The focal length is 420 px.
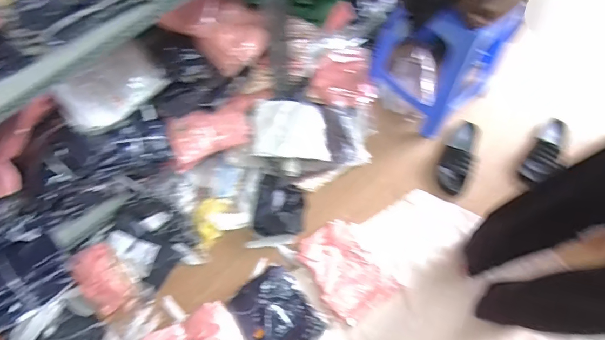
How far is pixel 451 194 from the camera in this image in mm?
1405

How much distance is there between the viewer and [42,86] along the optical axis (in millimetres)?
826

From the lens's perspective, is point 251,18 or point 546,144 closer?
point 251,18

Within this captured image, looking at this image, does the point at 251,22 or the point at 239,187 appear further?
the point at 239,187

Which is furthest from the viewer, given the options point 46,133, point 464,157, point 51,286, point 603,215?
point 464,157

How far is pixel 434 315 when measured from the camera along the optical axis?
122.9cm

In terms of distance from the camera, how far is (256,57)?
1179mm

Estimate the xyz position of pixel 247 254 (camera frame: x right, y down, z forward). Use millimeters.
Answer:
(-176, 268, 1342)

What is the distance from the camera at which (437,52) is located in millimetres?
1488

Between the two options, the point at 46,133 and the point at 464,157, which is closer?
the point at 46,133

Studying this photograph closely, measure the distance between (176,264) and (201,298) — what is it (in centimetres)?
13.1

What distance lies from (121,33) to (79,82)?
266 mm

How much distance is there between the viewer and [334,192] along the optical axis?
1.409 meters

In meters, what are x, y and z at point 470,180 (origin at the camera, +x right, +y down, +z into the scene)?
(0.553, 0.036, 1.393)

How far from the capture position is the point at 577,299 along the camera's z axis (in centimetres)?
87.6

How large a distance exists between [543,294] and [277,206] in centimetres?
77.8

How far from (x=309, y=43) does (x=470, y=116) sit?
0.648 meters

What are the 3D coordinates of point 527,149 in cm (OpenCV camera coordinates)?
(79.7, -7.3, 149.9)

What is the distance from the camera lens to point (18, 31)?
76.6cm

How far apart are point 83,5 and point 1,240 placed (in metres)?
0.701

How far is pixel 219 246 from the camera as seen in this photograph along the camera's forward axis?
1335 millimetres

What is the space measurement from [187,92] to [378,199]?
28.01 inches

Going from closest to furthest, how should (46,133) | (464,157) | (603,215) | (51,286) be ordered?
(603,215), (46,133), (51,286), (464,157)
